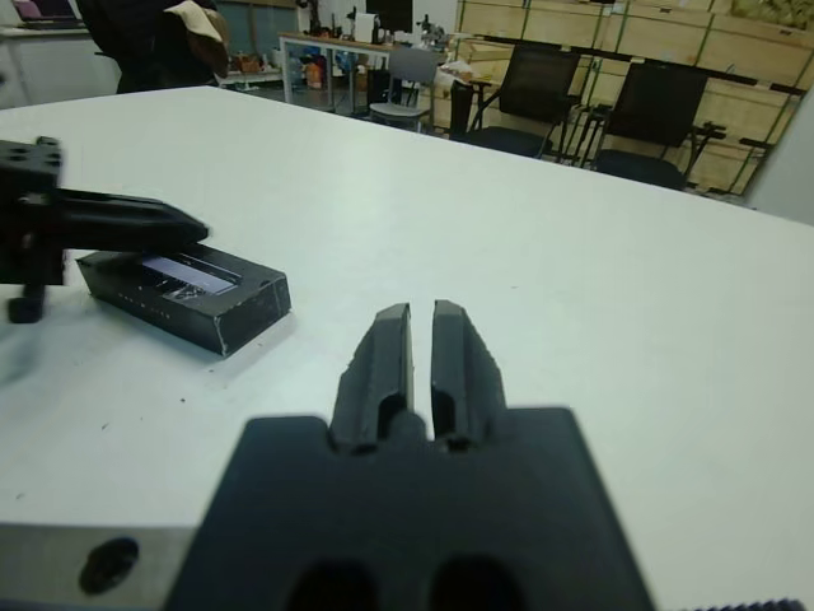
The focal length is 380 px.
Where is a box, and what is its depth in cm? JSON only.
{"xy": [205, 294], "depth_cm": 20.4}
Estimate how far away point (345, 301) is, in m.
0.254
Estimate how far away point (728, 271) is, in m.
0.345
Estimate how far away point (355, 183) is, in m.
0.434
